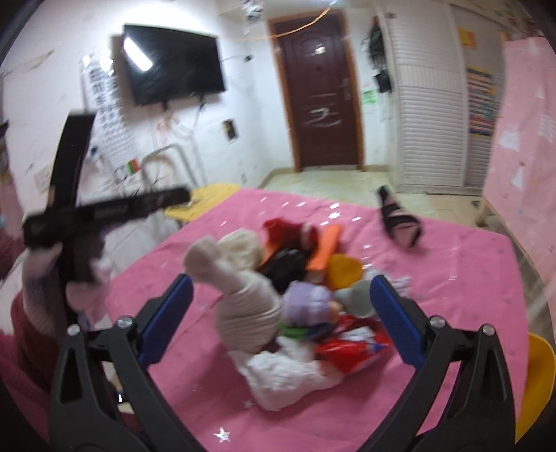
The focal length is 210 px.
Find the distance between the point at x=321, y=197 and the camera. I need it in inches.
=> 81.0in
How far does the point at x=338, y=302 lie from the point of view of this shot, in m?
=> 0.178m
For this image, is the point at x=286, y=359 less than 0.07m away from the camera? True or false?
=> False
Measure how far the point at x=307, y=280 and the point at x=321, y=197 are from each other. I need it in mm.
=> 1887mm
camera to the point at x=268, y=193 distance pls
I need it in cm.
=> 47.5cm
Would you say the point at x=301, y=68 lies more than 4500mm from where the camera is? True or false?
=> False
